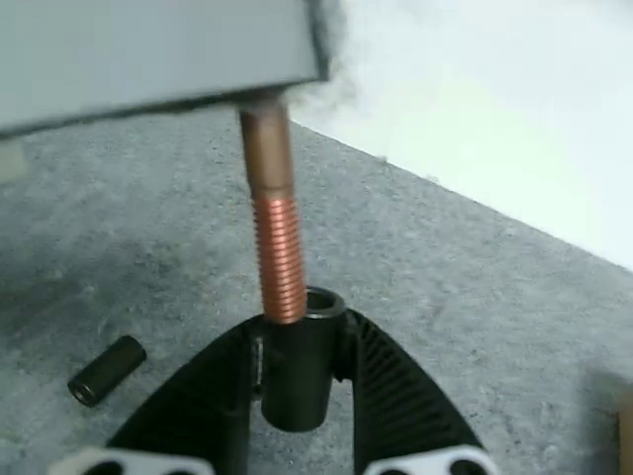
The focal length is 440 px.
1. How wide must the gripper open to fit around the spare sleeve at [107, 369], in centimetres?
1.7 cm
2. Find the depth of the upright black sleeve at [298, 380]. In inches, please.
4.6 in
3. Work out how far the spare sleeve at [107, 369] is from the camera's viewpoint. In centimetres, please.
22.0 cm
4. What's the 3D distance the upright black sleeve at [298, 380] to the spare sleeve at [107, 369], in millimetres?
146 mm
